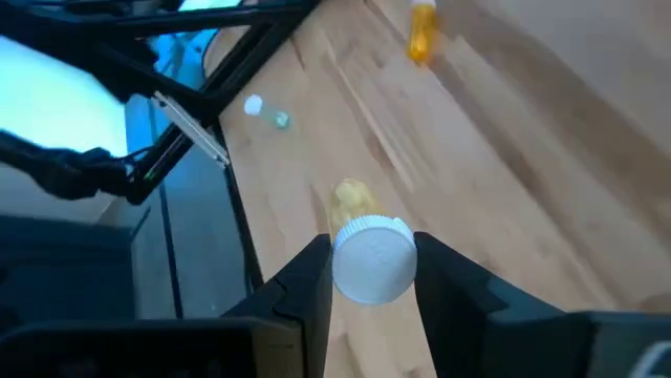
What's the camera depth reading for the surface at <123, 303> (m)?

2.159

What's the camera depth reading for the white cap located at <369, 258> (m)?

0.101

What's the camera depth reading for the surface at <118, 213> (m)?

2.453

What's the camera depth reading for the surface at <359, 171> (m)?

0.388

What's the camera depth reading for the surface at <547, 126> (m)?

0.284

